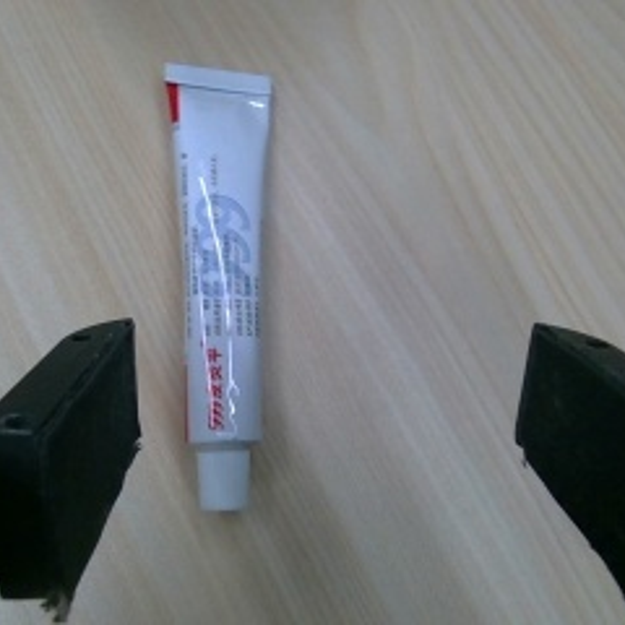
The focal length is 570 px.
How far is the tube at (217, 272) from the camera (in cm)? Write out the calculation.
Physical span ≈ 13.3 cm
Endpoints: (217, 71), (217, 509)
Span in pixels = 509 - 71 = 438 px
Distance = focal length * physical span / span in pixels = 570 * 13.3 / 438 = 17.3 cm
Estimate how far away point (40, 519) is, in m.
0.07
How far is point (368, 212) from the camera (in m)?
0.19
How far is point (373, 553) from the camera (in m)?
0.17
